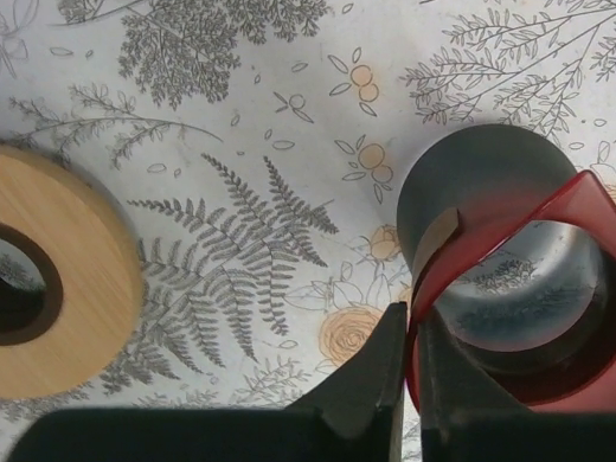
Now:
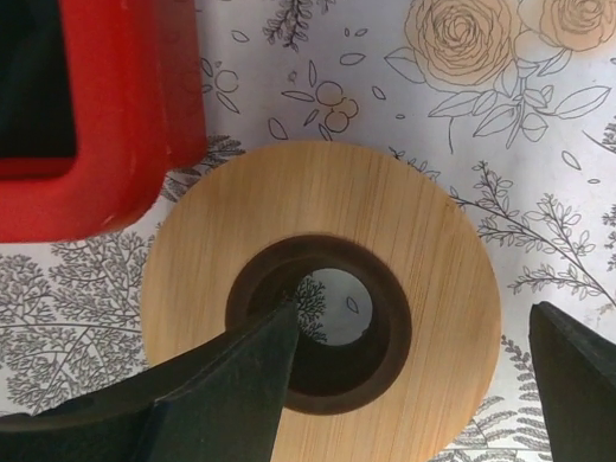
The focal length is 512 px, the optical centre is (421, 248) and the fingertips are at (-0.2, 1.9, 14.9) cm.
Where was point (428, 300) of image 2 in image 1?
[27, 220]
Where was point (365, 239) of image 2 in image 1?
out of view
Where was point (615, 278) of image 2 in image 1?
[168, 108]
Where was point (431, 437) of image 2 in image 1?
[118, 298]
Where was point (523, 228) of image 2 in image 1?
[79, 122]
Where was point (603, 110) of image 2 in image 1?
out of view
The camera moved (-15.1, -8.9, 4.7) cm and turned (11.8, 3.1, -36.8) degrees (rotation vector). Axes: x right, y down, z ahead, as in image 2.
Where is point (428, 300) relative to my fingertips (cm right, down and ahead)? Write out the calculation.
Same point in image 1: (27, 220)
Lens distortion: small
Without the rotation = (27, 220) rotated by (-11.8, -3.1, 36.8) degrees = (64, 79)
Shift in x = 64 - 428 = -364 px
Pixels from centre = 64 - 421 = -357 px
Depth = (focal length · move right - pixels from centre · move ahead) / shift = (512 · (-15.1) - (-357) · 4.7) / (-364) = (-7731.2 - (-1677.9)) / (-364) = -6053.3 / (-364) = 16.6 cm
Right of the camera = (x - centre x) · depth / focal length = (428 - 421) · 16.6 / 512 = 0.2 cm
Down from the camera = (y - centre y) · depth / focal length = (300 - 248) · 16.6 / 512 = 1.7 cm
From the fingertips = (right, down, depth) - fingertips = (0.2, 1.7, 16.6) - (-0.2, 1.9, 14.9) = (0.4, -0.2, 1.7) cm
If I closed now, would that point be between the fingertips? maybe
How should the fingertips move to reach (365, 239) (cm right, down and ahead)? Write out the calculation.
Same point in image 1: out of view, so can't triangulate
Depth ≈ 16.1 cm
Right of the camera = (x - centre x) · depth / focal length = (365 - 421) · 16.1 / 512 = -1.8 cm
Down from the camera = (y - centre y) · depth / focal length = (239 - 248) · 16.1 / 512 = -0.3 cm
From the fingertips = (right, down, depth) - fingertips = (-1.8, -0.3, 16.1) - (-0.2, 1.9, 14.9) = (-1.6, -2.2, 1.2) cm
If I closed now, would that point be between the fingertips? no
